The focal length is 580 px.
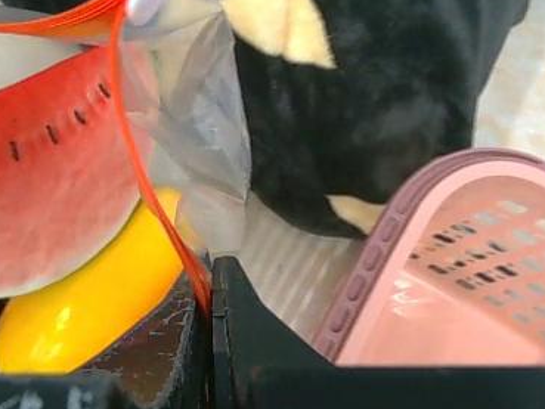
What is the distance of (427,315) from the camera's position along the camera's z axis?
0.423m

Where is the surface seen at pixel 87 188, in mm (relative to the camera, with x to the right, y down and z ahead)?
(-78, -7, 240)

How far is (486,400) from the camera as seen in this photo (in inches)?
1.36

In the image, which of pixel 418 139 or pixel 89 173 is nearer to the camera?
pixel 89 173

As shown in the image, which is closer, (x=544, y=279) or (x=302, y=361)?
(x=302, y=361)

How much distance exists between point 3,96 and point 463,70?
0.775 feet

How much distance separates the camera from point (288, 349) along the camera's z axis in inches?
3.39

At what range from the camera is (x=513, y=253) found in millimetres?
345

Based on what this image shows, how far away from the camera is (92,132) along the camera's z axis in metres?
0.239

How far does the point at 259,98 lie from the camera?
0.329 m

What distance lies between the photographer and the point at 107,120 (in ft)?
0.793

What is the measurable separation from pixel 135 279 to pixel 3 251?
69mm

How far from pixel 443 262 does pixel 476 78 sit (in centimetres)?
12.7

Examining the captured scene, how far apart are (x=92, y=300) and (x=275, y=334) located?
0.186 m

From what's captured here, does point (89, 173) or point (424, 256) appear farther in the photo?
point (424, 256)

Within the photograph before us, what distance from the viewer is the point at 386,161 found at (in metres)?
0.334

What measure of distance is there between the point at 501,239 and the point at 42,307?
0.248 metres

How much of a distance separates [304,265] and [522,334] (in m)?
0.163

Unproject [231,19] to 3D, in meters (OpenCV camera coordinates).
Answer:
(-0.022, -0.099, 0.305)

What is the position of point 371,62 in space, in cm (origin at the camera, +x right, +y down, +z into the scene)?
(5.2, -7.5, 30.9)

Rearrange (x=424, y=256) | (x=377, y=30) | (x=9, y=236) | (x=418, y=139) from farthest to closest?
(x=424, y=256) > (x=418, y=139) > (x=377, y=30) > (x=9, y=236)

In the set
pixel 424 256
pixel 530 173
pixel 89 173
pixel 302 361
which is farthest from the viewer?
pixel 424 256

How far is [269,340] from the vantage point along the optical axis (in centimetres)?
9.0
